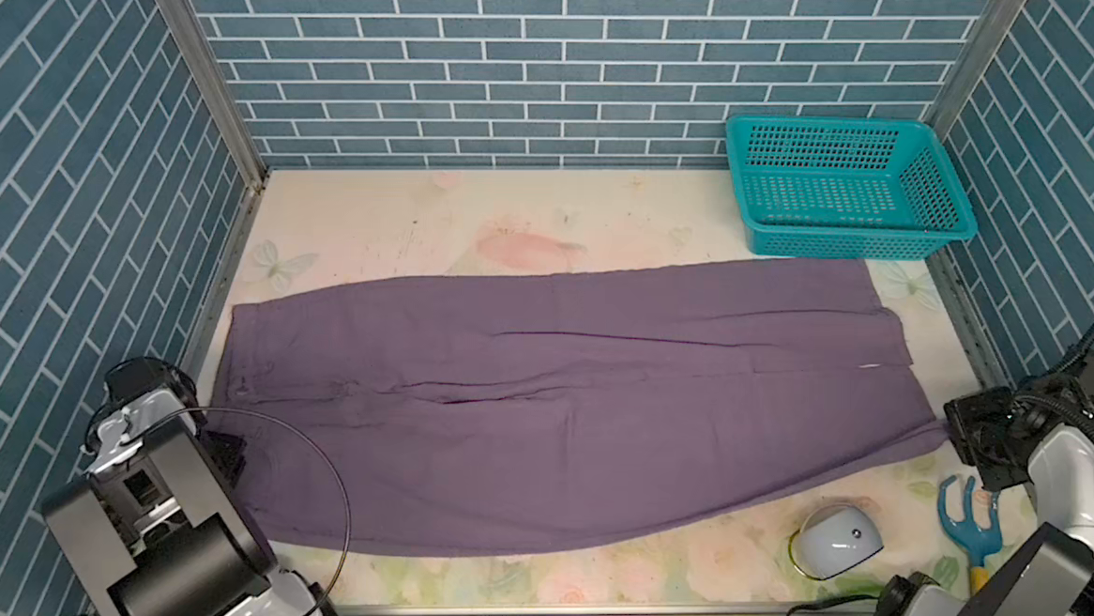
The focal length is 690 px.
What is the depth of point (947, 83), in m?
1.127
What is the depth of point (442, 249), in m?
1.118
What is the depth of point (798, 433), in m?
0.922
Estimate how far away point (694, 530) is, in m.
0.838
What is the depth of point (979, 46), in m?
1.050
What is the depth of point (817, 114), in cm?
118.3
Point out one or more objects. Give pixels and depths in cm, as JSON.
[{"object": "teal plastic mesh basket", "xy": [800, 187], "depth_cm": 121.7}]
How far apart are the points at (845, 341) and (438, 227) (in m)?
0.660
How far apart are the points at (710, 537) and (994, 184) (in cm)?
68.8
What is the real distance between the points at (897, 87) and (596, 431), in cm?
74.8
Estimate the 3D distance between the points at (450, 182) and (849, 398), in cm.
73.3
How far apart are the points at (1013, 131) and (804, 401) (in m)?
0.499
